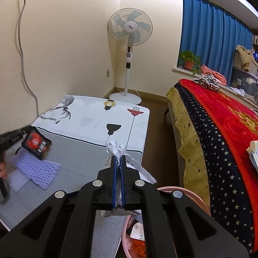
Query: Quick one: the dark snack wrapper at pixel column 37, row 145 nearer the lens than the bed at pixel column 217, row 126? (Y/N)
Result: Y
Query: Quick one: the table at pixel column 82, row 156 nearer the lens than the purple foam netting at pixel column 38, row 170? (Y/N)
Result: N
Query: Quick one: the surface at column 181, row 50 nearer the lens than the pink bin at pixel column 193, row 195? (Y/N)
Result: N
